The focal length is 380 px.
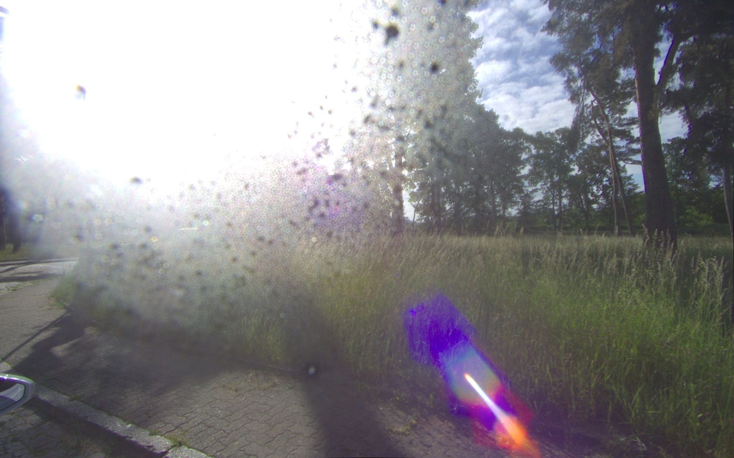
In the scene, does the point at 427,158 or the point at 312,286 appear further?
the point at 427,158

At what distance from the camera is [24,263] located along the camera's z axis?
844 inches

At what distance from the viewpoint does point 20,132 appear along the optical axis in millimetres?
24831

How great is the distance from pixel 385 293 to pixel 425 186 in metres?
16.5

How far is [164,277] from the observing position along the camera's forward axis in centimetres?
660

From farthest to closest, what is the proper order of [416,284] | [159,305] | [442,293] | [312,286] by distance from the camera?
1. [159,305]
2. [416,284]
3. [312,286]
4. [442,293]

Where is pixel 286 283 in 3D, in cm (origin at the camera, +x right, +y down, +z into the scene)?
(-106, 60, 491)

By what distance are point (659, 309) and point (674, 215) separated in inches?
343

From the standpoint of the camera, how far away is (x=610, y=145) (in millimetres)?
42565

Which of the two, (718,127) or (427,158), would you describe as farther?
(427,158)

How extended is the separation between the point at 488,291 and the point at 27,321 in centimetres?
757

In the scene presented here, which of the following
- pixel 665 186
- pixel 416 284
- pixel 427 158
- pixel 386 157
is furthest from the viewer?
pixel 386 157

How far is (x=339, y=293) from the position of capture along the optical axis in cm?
520

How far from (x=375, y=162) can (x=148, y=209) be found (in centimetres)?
3956

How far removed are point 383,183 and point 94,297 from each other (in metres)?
14.8

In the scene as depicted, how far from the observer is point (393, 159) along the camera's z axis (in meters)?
21.7

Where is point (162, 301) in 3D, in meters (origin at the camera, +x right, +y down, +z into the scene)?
(-3.17, 0.98, 5.80)

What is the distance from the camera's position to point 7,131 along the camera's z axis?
24712 millimetres

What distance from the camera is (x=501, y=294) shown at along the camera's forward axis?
411 cm

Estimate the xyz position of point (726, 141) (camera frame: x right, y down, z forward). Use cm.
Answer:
(844, -214, 881)

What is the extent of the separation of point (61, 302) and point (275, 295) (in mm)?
6132

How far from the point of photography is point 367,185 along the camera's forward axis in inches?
783

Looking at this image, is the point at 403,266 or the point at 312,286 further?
the point at 403,266
